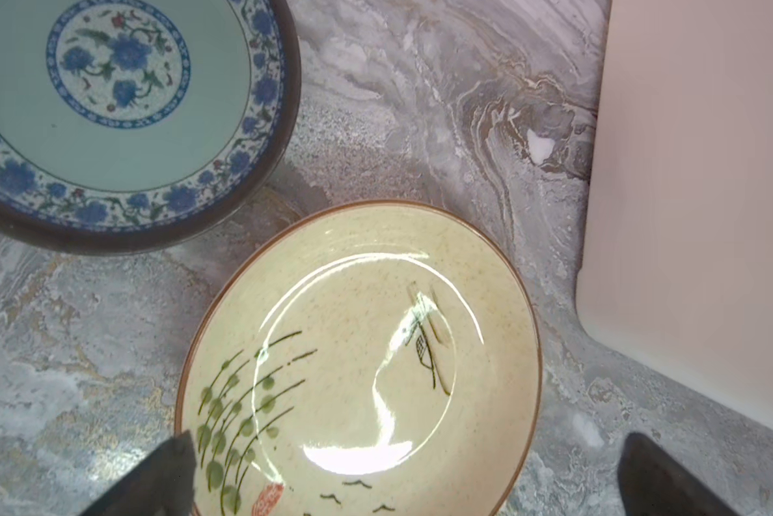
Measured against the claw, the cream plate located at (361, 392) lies left.
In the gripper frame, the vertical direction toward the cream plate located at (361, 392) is down.
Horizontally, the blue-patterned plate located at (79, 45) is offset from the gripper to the left.
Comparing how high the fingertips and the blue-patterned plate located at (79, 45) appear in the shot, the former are lower.
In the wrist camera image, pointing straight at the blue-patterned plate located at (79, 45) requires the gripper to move up.
